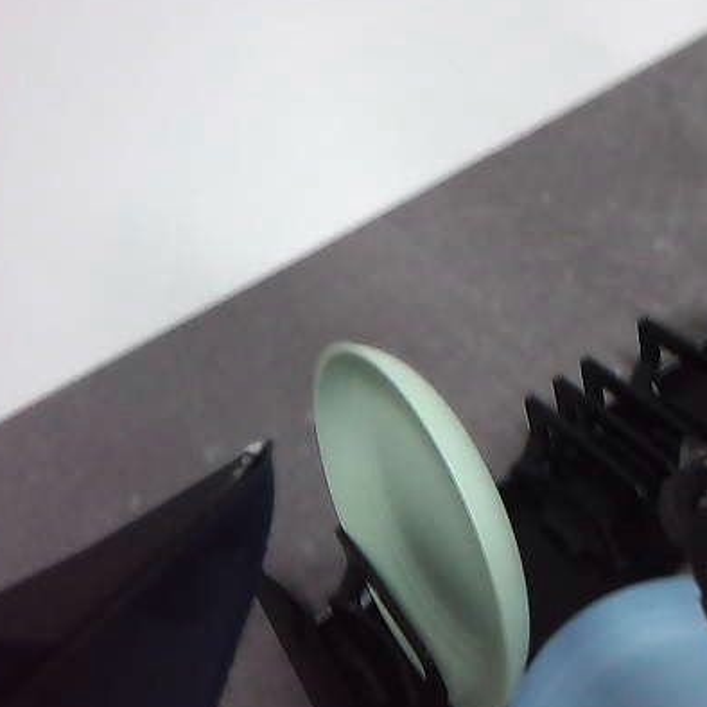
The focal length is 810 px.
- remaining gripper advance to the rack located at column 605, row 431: 32.3 centimeters
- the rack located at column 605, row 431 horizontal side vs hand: right
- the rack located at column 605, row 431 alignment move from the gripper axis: 7.6 centimeters right, then 17.0 centimeters down
